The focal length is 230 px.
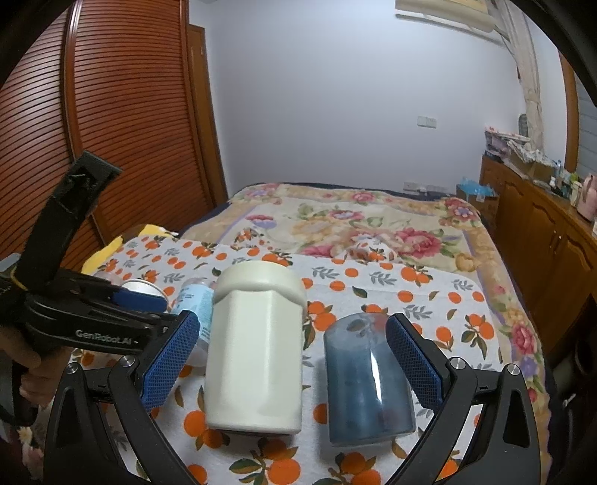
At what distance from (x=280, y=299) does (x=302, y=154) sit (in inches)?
80.26

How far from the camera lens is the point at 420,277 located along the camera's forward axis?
283 millimetres

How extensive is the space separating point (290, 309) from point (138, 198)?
964mm

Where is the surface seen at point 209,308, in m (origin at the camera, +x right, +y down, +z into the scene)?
(-0.082, 0.060, 0.212)

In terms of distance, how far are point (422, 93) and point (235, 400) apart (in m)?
2.145

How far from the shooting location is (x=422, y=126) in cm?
151.3

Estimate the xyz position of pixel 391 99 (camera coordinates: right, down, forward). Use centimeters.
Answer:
(82.1, -121.9, 147.7)

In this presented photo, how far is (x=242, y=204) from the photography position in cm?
116.9

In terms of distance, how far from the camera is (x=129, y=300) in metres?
0.173

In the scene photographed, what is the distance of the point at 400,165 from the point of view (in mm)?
1775

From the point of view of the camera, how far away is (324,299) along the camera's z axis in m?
0.273

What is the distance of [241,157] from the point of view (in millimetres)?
2196

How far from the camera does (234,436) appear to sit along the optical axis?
14.1 centimetres

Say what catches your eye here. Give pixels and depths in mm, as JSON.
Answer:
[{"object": "slatted wooden door", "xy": [123, 123], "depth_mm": 653}, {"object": "green cup", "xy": [258, 343], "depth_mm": 144}]

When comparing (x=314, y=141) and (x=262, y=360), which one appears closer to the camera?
(x=262, y=360)

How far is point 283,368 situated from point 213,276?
218 mm

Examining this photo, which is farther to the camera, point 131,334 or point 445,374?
point 131,334
